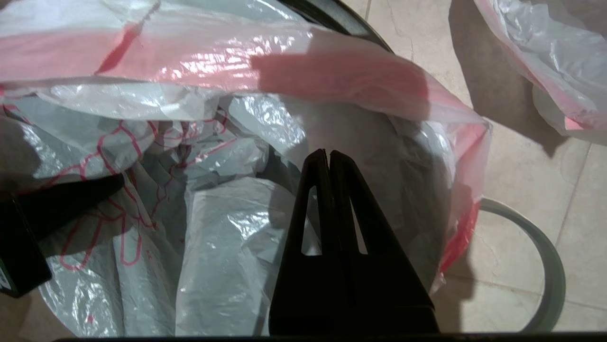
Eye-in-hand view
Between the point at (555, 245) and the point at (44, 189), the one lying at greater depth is the point at (555, 245).
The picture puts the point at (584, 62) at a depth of twenty-six centimetres.
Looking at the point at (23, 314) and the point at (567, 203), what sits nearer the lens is the point at (567, 203).
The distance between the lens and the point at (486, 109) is thirty-eight centimetres.
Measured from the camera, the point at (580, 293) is forty centimetres away.
